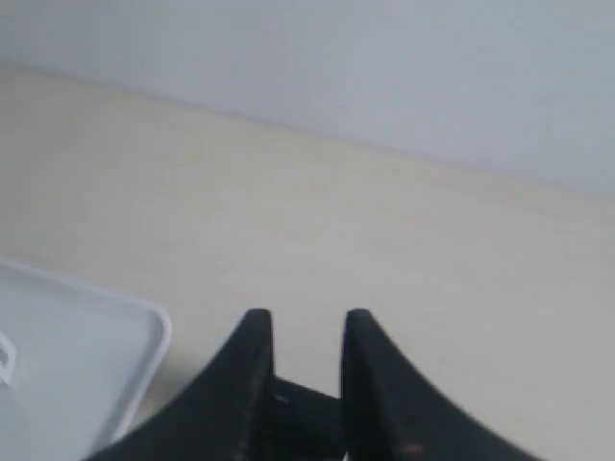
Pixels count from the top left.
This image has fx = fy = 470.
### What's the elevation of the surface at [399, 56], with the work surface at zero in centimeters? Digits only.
13.0

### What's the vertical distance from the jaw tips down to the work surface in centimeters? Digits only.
26.9

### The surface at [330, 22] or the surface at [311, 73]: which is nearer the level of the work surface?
surface at [311, 73]

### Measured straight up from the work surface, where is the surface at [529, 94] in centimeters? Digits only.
11.4

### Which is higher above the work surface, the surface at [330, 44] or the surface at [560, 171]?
surface at [330, 44]

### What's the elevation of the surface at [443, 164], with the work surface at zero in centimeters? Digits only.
0.0

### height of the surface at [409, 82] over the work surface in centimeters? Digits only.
10.2

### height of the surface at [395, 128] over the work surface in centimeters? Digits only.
4.0

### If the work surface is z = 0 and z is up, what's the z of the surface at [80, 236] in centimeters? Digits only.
0.0

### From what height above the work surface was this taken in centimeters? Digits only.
38.2

